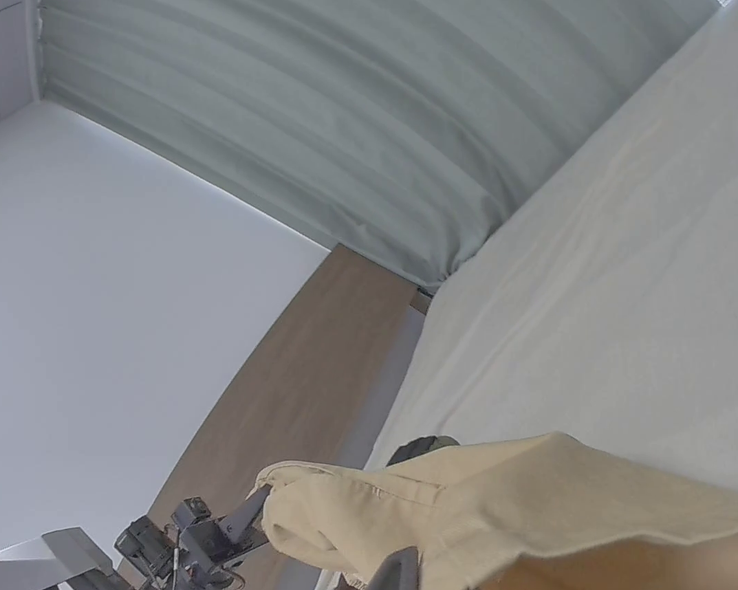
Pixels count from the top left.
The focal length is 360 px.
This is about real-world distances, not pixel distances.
Operator: how far point (687,319) from point (187,122)
Use a full sentence.
Robot: Point (687,319) and point (187,122) sit about 175.3 cm from each other.
Operator: Which sits further from the lens, point (422,49) or point (195,64)? Use a full sentence.
Robot: Between point (195,64) and point (422,49), the object deeper in the scene is point (195,64).
Operator: Camera-to-point (133,344) range? Use a full sentence.
Robot: The estimated depth of point (133,344) from the camera is 108.4 cm.
Operator: How far back from the lens is point (687,319)? Use a full sentence.
Robot: From the viewpoint of this photo, point (687,319) is 26.5 cm away.
Operator: What's the z-distance of point (501,355) from the camera? Use a full sentence.
Robot: Point (501,355) is at a depth of 61.5 cm.
Operator: Length of the straight line joining point (195,64) and point (501,355)? Use a full sentence.
Robot: Measured point to point, point (195,64) and point (501,355) are 150.4 cm apart.
Operator: Tell me the distance from the viewpoint to point (692,203). Use a full sentence.
Robot: The camera's distance to point (692,203) comes out to 34.3 cm.
